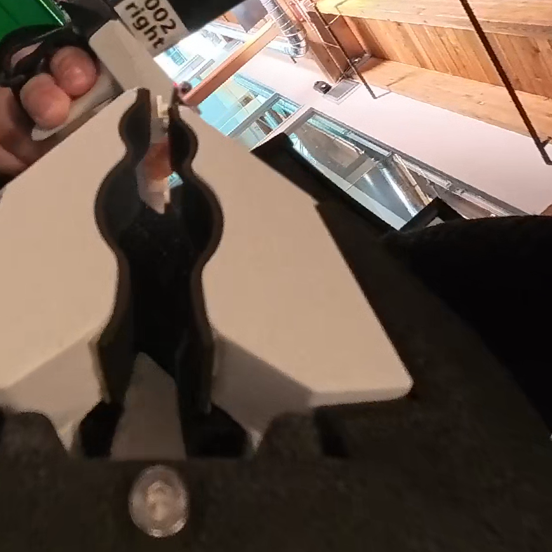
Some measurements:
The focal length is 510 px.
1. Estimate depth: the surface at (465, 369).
3.1 inches.
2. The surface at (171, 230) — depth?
Somewhere near 14.4 inches.
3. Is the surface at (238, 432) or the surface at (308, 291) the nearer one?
The surface at (308, 291) is nearer.
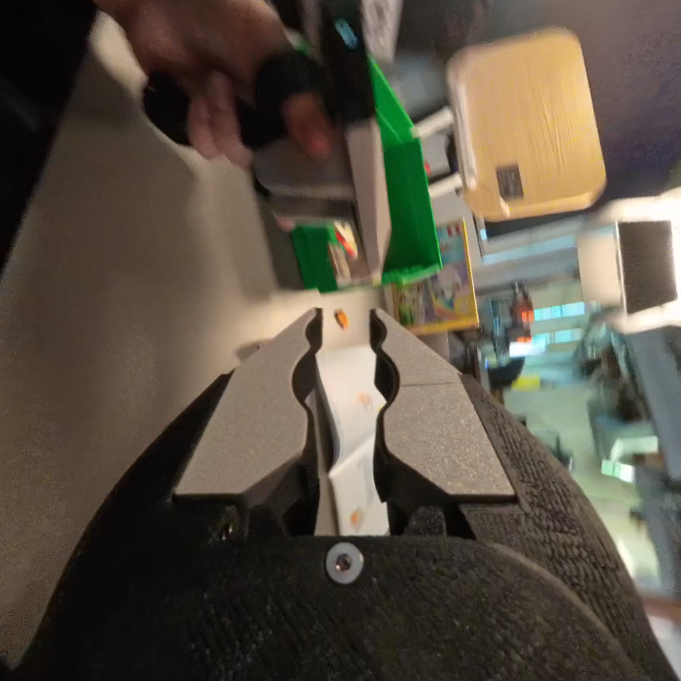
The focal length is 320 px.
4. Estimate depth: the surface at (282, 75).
5.7 inches.
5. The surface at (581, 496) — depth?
Somewhere near 2.4 inches.
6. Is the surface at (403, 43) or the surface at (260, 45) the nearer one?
The surface at (260, 45) is nearer.
